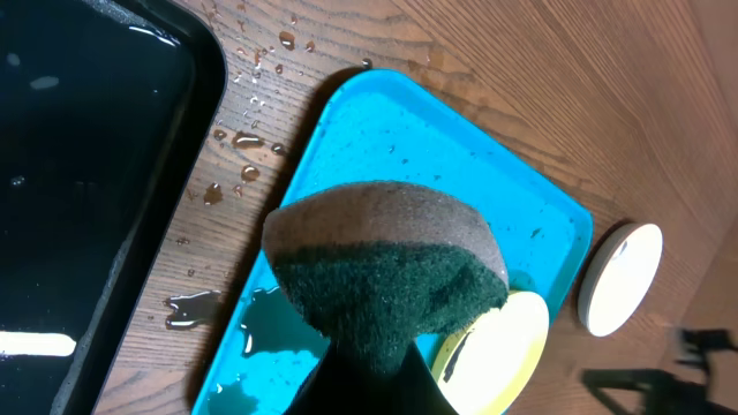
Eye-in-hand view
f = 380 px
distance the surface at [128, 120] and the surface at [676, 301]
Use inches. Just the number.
40
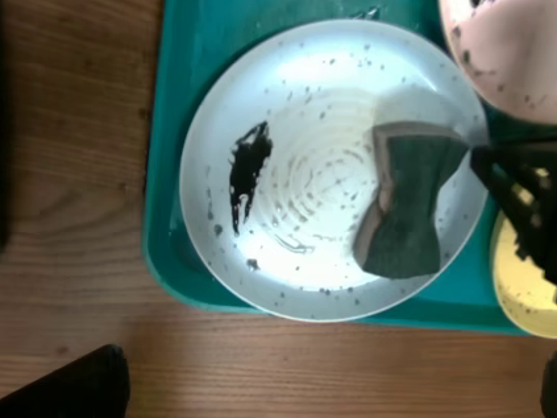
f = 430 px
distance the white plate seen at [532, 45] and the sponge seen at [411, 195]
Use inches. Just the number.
5
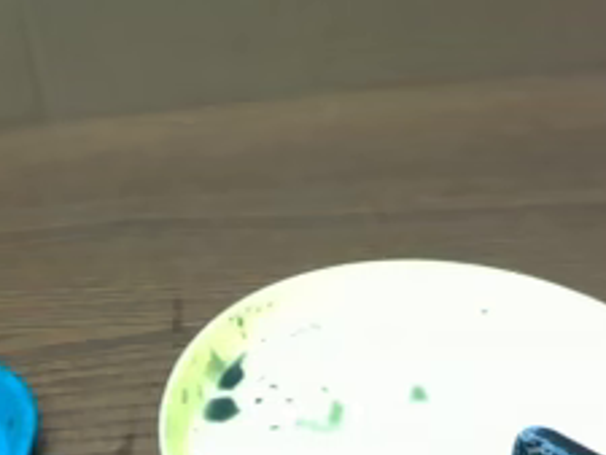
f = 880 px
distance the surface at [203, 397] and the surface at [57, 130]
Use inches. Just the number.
13
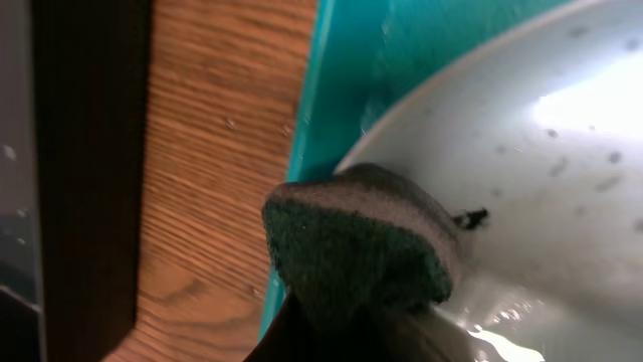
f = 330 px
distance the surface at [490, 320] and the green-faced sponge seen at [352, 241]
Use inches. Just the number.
2
